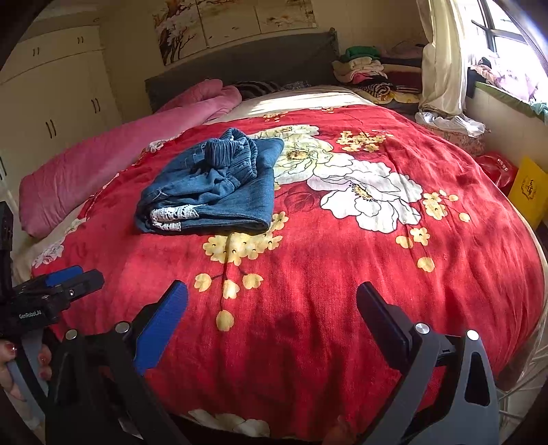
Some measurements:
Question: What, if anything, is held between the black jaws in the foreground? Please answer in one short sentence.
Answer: The black jaws are open and are holding nothing.

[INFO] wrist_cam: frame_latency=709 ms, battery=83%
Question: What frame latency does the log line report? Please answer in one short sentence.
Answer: The reported frame latency is 709 ms.

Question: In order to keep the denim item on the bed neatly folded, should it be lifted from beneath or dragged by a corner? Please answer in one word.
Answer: Beneath

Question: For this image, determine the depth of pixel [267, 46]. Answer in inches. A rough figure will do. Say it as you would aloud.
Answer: fifty-nine inches

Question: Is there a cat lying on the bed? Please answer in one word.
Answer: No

